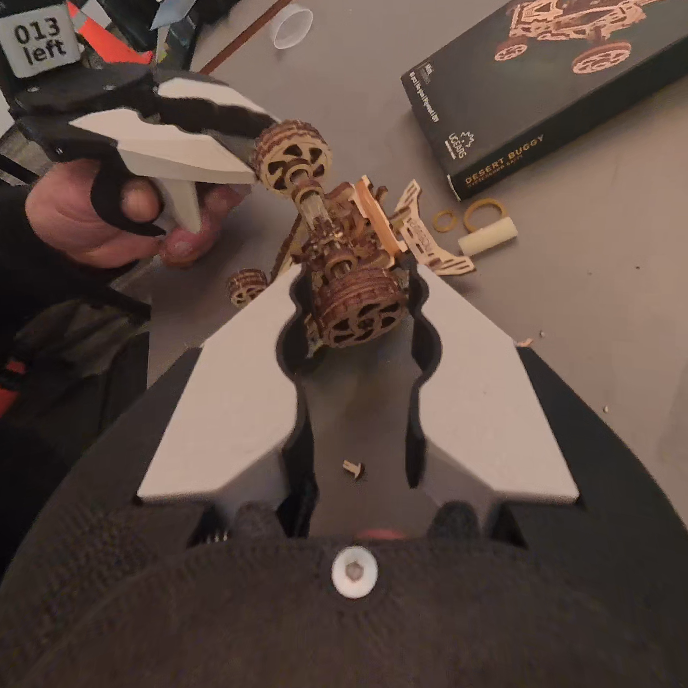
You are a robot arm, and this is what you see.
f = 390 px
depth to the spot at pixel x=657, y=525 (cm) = 6.0
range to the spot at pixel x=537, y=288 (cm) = 16.1
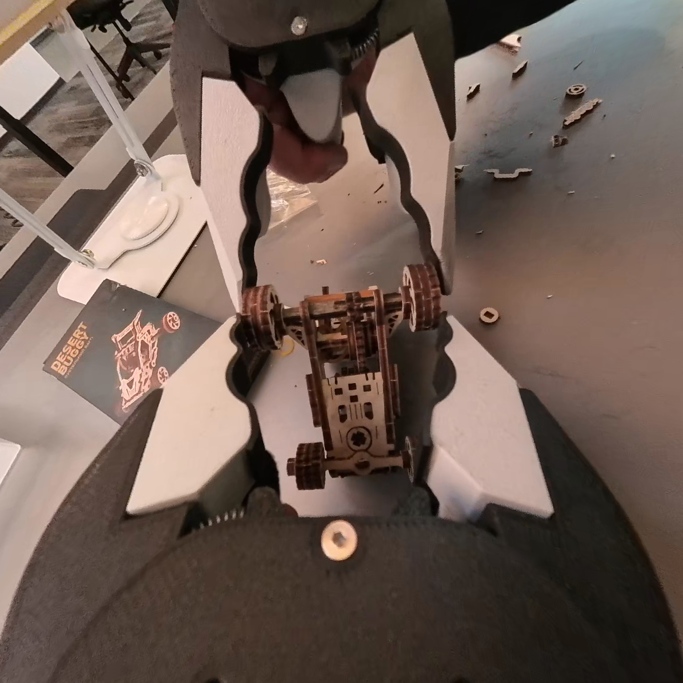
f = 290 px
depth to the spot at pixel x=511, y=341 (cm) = 17.1
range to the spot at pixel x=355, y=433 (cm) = 14.5
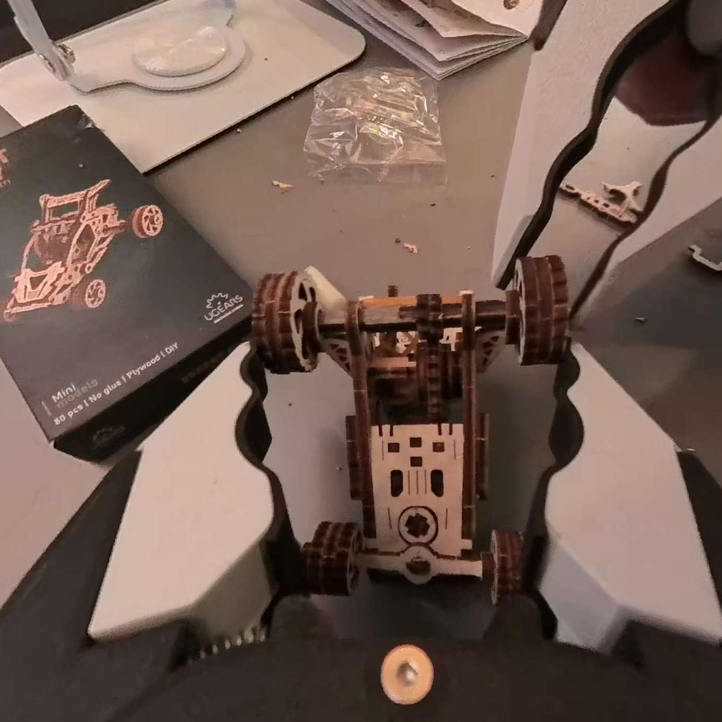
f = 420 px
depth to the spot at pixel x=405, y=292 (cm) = 21.5
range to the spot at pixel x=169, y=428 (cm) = 9.7
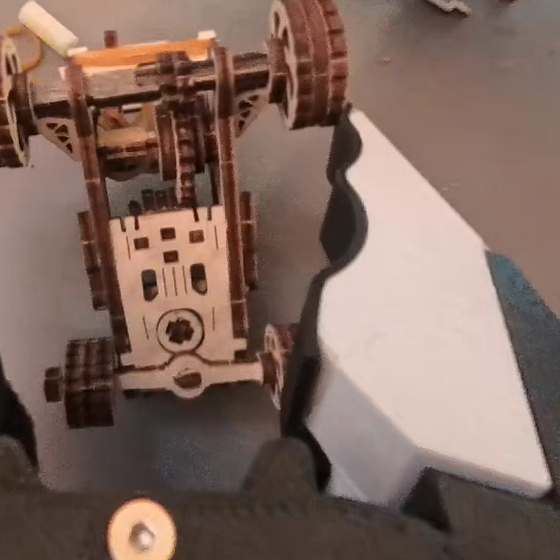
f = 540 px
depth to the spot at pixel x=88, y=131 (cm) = 12.0
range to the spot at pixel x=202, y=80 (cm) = 12.1
